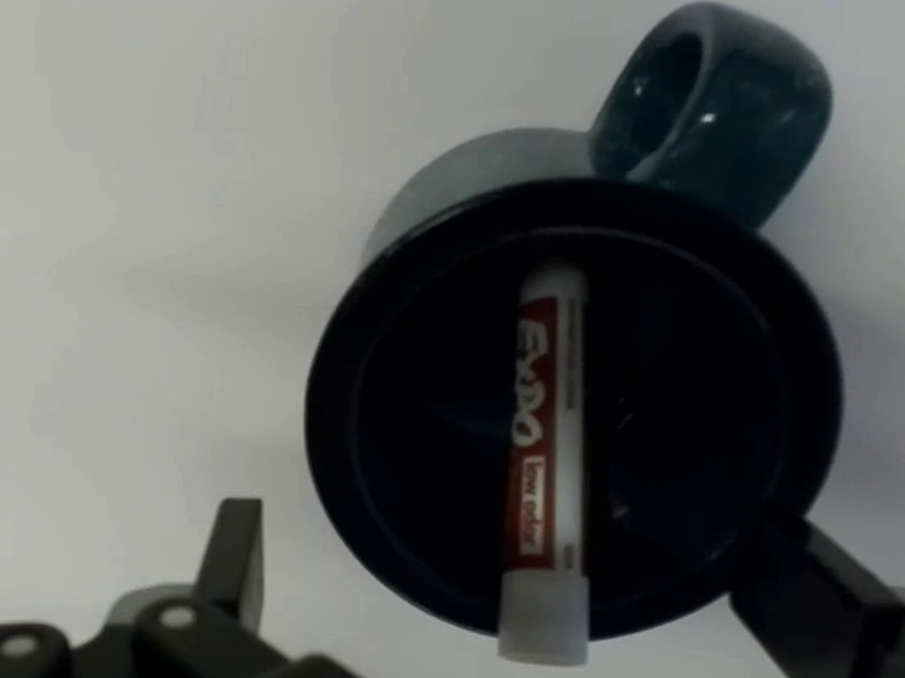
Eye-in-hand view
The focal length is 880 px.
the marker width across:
1.5 centimeters
